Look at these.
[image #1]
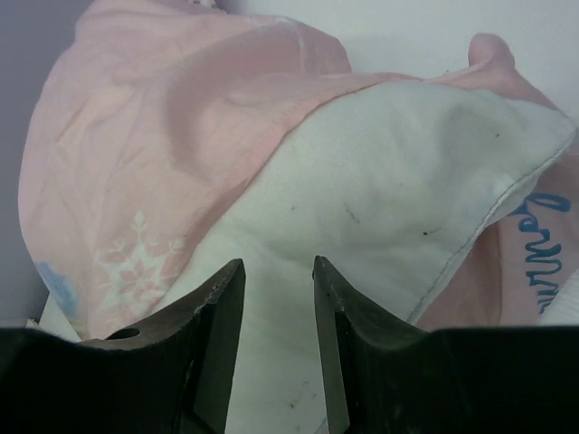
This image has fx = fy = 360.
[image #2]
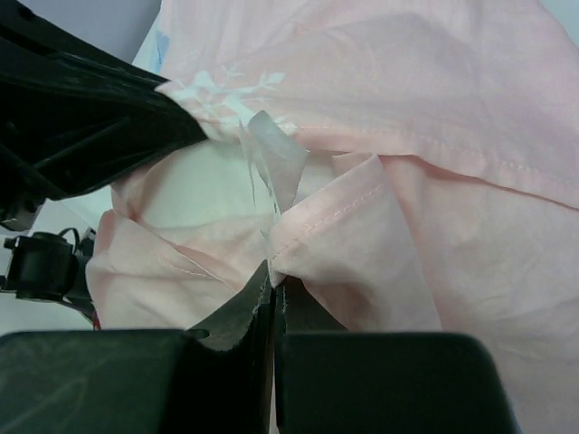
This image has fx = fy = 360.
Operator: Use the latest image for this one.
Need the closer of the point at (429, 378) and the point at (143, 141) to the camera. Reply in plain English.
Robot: The nearer one is the point at (429, 378).
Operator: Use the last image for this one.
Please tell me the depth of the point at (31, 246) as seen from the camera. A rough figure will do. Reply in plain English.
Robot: 0.45 m from the camera.
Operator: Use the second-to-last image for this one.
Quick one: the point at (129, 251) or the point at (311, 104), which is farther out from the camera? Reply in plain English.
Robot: The point at (129, 251) is further away.
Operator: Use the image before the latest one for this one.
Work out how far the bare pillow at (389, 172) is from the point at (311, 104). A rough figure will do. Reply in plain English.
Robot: That's roughly 0.05 m.
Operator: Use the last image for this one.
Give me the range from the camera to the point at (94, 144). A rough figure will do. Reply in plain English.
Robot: I'd say 0.16 m.
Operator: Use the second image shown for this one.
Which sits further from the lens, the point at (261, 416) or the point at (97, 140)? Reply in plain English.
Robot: The point at (97, 140) sits farther back.
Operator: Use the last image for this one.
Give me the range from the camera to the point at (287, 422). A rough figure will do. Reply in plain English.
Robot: Close to 0.03 m.
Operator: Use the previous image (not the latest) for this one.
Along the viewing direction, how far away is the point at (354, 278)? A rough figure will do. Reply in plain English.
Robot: It's about 0.16 m away.
